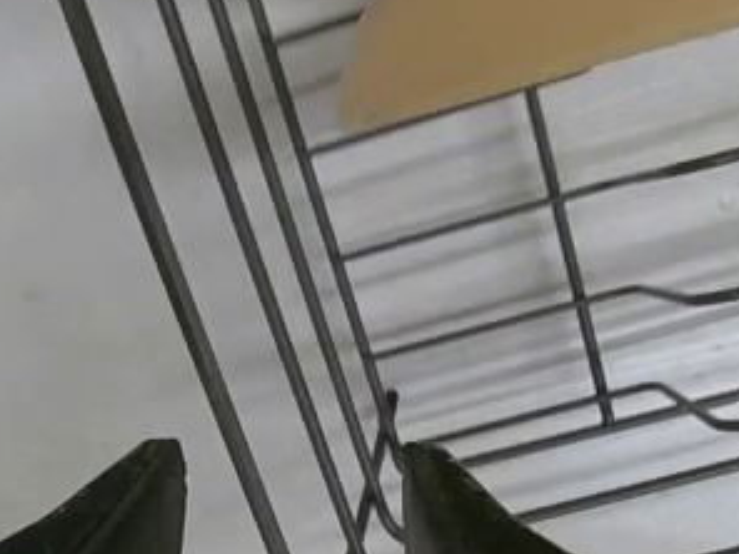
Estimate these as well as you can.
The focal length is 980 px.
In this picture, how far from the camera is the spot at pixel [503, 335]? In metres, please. 0.305 m
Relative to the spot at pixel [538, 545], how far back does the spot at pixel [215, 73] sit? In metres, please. 0.182 m
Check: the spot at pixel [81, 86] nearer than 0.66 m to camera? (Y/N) Y
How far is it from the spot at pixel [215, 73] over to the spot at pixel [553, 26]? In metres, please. 0.184 m
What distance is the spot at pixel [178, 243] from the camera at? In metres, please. 0.294 m
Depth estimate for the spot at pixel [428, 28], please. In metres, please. 0.128 m
